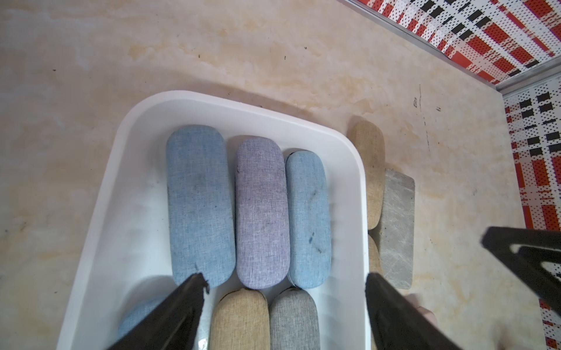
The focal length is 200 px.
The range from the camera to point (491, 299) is 0.396 metres.
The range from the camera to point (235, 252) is 0.211 metres.
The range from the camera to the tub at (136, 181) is 0.181 metres.
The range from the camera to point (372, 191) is 0.282 metres.
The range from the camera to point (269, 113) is 0.206 metres.
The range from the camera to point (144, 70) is 0.237 metres.
